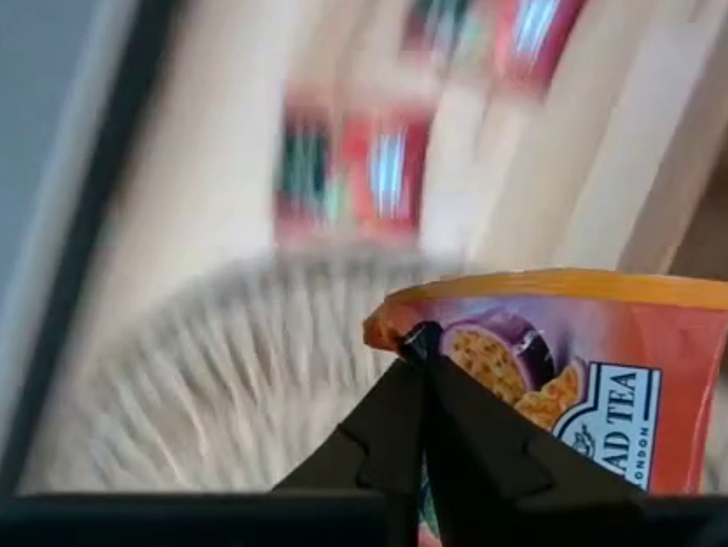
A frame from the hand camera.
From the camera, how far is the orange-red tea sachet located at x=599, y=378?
The camera's distance to the orange-red tea sachet located at x=599, y=378 comes out to 4.0 in.
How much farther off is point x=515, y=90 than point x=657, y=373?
Taking point x=657, y=373 as the reference, point x=515, y=90 is farther away by 6.4 in.
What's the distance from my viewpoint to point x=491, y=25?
In this image, the depth of point x=491, y=25 is roughly 10.3 in.
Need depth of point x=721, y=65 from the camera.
Along the camera's viewing axis, point x=721, y=65 is 9.5 in out.
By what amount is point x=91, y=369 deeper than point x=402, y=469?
The distance from the camera to point x=91, y=369 exceeds that to point x=402, y=469 by 9.9 in.
